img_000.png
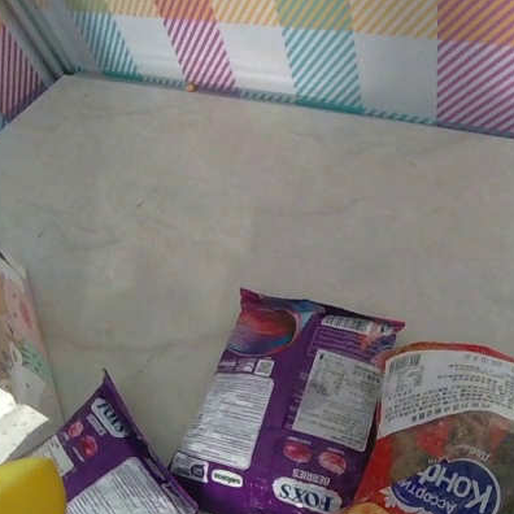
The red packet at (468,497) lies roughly 16.6 centimetres from the fingertips.
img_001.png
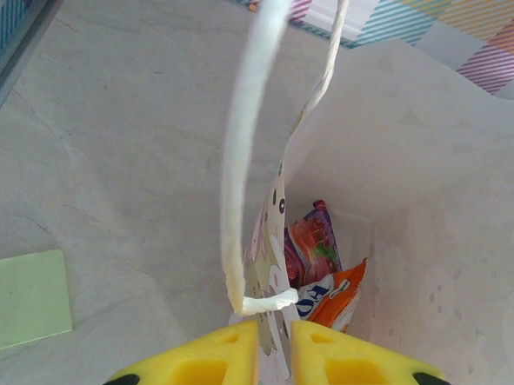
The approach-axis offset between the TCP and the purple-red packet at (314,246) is 21.7 centimetres.
